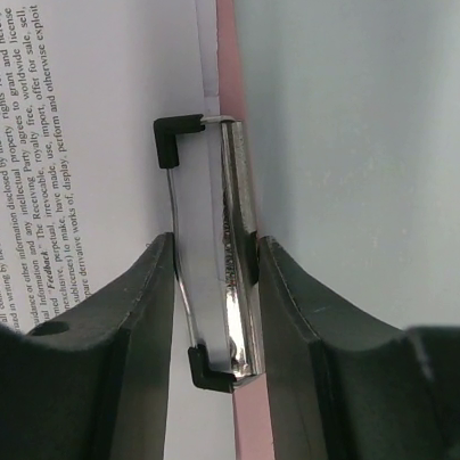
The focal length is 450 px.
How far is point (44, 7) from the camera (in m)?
0.14
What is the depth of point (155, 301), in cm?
9.3
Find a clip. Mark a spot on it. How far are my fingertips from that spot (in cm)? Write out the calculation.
Where the fingertips would meet: at (215, 247), depth ≈ 14.9 cm
Clip: at (240, 222), depth ≈ 15.6 cm
Ahead = object depth - fingertip depth = 15.6 - 14.9 = 0.7 cm
Right of the fingertips ≈ 0.9 cm
Down from the fingertips ≈ -0.8 cm
Distance = √(ahead² + right² + down²) = √(0.7² + 0.9² + (-0.8)²) = 1.4 cm
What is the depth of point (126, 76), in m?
0.15
